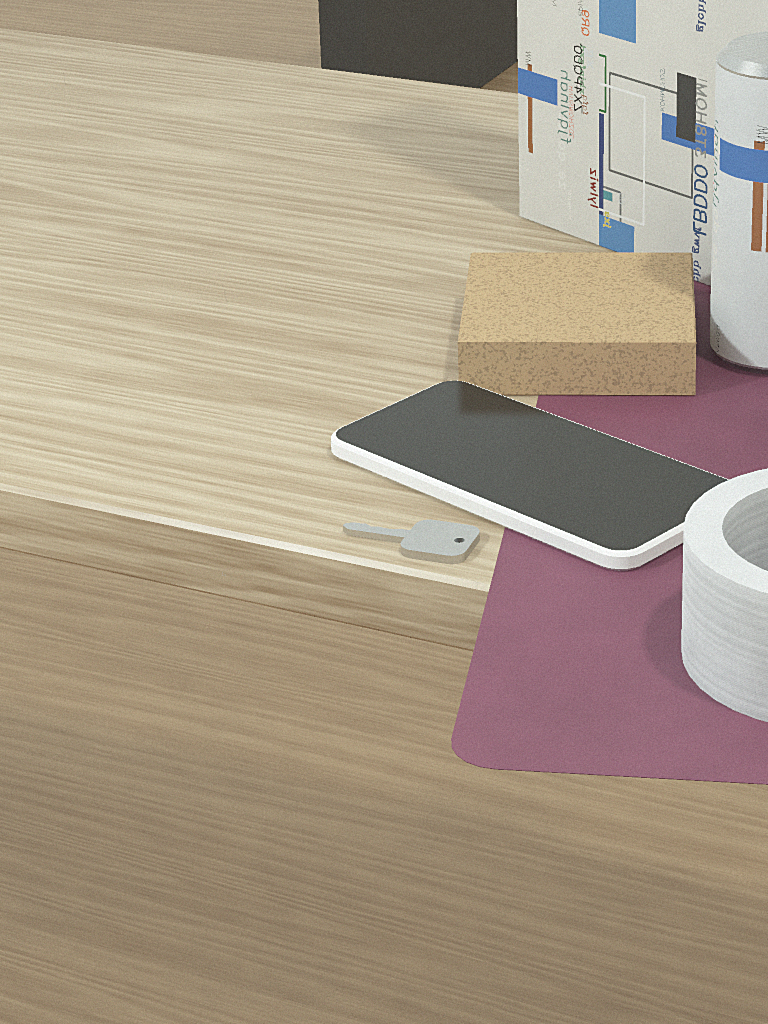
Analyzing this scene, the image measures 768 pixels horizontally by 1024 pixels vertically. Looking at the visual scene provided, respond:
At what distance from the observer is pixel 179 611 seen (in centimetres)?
228.4

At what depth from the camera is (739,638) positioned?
2.975 feet

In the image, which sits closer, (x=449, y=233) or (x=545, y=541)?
(x=545, y=541)

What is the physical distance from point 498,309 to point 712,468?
0.13m

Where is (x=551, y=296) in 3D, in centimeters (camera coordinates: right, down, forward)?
(7.1, -9.1, 117.5)

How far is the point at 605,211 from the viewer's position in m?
1.28

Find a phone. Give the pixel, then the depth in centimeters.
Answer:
(530, 472), 106.5 centimeters

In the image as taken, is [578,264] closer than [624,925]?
Yes

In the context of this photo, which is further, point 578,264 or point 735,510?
point 578,264

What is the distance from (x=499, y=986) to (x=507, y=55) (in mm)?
1903

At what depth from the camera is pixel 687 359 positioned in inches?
44.59

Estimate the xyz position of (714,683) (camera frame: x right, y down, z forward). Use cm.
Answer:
(11.0, 5.7, 92.4)

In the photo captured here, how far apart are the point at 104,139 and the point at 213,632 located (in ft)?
2.80

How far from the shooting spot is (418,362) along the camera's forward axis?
46.50 inches

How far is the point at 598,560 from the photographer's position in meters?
1.01

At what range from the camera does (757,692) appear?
910 millimetres

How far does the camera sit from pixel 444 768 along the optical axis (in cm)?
205.7

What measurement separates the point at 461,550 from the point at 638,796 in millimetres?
1024
